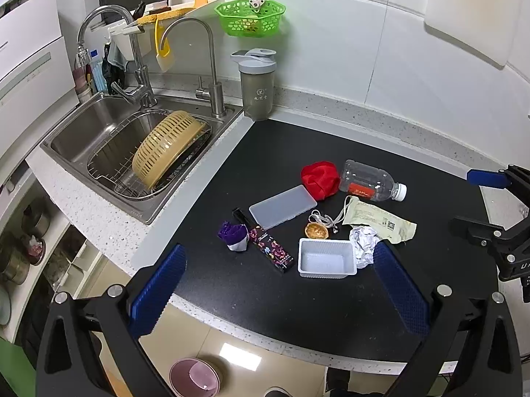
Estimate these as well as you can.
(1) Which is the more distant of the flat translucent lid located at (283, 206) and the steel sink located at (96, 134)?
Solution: The steel sink is farther.
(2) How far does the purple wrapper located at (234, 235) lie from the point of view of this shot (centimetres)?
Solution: Approximately 30.1cm.
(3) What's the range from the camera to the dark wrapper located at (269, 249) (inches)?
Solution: It's roughly 12.1in from the lens.
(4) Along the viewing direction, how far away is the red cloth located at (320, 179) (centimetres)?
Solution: Close to 37.3cm.
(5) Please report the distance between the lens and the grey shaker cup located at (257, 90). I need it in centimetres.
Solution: The depth is 48.4cm.
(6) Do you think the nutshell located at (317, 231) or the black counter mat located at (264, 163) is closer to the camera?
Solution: That's the nutshell.
